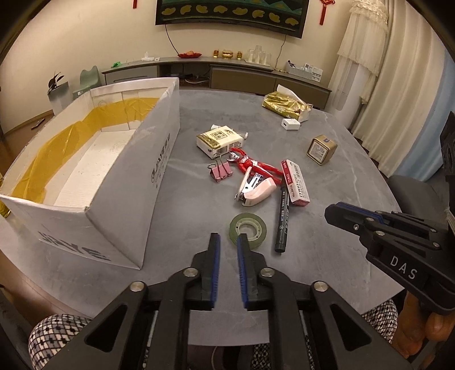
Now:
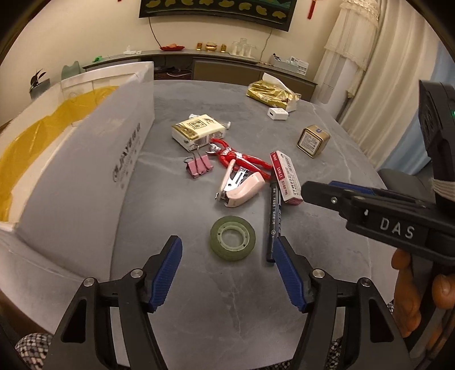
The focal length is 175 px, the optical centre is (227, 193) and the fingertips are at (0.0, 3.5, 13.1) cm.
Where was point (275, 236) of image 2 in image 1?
[283, 231]
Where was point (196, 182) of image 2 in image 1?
[218, 185]
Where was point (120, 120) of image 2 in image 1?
[157, 132]
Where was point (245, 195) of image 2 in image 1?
[259, 196]
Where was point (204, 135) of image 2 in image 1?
[225, 145]
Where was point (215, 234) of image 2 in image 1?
[234, 227]
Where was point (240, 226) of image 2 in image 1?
[254, 221]
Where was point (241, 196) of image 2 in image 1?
[255, 197]
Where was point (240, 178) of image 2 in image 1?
[256, 182]
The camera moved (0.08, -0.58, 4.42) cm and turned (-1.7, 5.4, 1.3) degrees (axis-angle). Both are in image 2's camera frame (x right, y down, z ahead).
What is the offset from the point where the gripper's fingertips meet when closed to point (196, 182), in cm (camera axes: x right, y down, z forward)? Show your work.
Match in image 1: (218, 185)
Lens distortion: small
With the camera's turn undone = (218, 185) rotated by (1.7, -5.4, -1.3) degrees = (201, 180)
Parallax in x = 201 - 196 = 5 px, too small to triangulate
Depth by eye ~ 22.5 cm
Right of the camera = (x - centre x) * depth / focal length = (196 - 227) * 22.5 / 175 = -4.0 cm
Down from the camera = (y - centre y) * depth / focal length = (182 - 193) * 22.5 / 175 = -1.4 cm
Offset = (right, down, depth) - fingertips = (-4.0, -1.4, 22.5) - (0.0, 3.5, 13.1) = (-4.0, -4.9, 9.4) cm
Between the fingers? no
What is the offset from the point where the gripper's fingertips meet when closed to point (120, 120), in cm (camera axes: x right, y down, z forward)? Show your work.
Match in image 1: (157, 132)
Lens distortion: too large to triangulate
Depth by eye ~ 14.8 cm
Right of the camera ~ -11.3 cm
Down from the camera ~ -7.7 cm
Offset = (right, down, depth) - fingertips = (-11.3, -7.7, 14.8) - (0.0, 3.5, 13.1) = (-11.3, -11.2, 1.7) cm
Between the fingers? no
